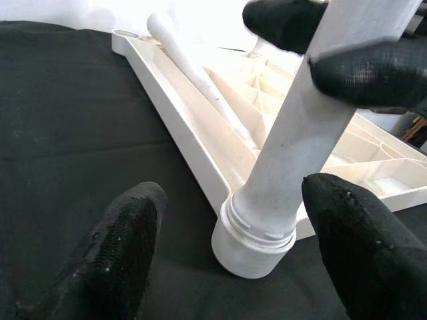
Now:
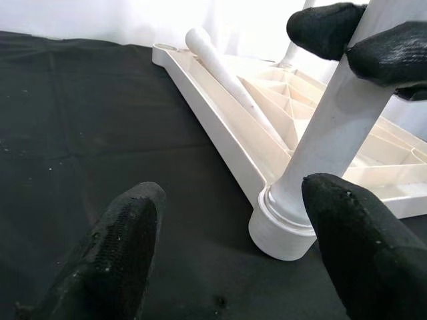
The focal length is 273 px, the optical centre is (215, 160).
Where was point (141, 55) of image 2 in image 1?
[98, 42]
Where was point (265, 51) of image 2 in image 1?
[235, 40]
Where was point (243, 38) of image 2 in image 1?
[212, 25]
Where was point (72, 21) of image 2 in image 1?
out of view
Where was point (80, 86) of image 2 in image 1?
[21, 76]
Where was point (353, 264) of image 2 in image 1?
on the gripper
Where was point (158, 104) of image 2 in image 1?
[114, 97]
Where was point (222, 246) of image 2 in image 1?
[180, 264]
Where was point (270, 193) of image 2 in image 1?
[233, 204]
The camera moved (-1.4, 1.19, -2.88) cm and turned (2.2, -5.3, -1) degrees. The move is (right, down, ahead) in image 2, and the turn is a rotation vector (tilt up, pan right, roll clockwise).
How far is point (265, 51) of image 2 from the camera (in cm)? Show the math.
In image 1: (235, 40)
Lens distortion: small
With the camera's turn undone = (235, 40) rotated by (-2.2, 5.3, 1) degrees = (262, 52)
Disparity in x = 262 - 265 = -3 px, too small to triangulate
Depth ≈ 79.8 cm
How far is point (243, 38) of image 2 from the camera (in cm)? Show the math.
In image 1: (212, 25)
Lens distortion: small
With the camera's turn undone = (212, 25) rotated by (-2.2, 5.3, 1) degrees = (239, 38)
Disparity in x = 239 - 243 = -4 px, too small to triangulate
Depth ≈ 74.2 cm
